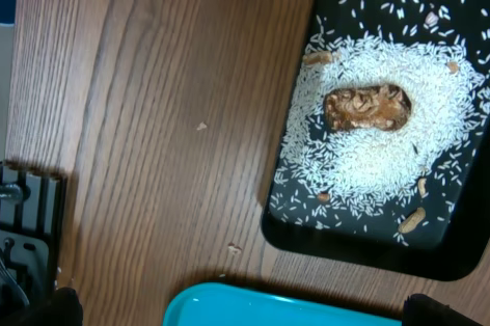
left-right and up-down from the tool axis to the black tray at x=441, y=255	right by 18.3 cm, down by 11.9 cm
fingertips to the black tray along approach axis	17.9 cm
